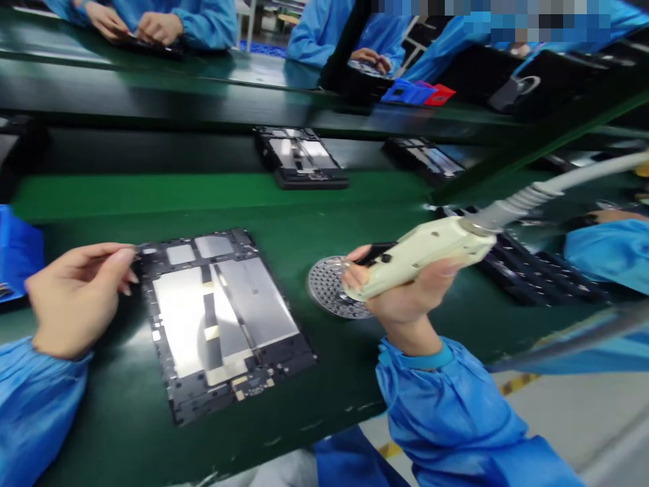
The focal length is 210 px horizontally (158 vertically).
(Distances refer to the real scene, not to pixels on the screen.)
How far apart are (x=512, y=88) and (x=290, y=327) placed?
67.48 inches

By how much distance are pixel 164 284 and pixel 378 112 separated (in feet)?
3.52

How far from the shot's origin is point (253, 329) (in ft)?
0.74

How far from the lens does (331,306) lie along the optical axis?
30.1 centimetres

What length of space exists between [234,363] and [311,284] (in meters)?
0.15

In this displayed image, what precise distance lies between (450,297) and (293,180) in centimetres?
37.5

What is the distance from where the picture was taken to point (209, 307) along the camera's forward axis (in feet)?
0.73

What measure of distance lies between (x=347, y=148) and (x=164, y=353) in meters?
0.74

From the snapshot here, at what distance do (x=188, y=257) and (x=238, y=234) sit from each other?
3.15 inches

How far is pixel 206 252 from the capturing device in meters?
0.25

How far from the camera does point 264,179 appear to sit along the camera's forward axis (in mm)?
423

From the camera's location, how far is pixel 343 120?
2.804 feet

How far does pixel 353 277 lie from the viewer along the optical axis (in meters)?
0.23

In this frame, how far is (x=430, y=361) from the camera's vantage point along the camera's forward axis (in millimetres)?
240

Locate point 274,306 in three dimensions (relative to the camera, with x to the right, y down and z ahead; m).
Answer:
(-0.062, 0.101, 0.250)

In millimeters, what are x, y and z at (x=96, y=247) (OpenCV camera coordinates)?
(-213, 6, 153)

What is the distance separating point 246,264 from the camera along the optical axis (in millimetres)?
267

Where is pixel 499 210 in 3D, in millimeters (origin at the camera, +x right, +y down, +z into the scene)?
(91, -24, 147)
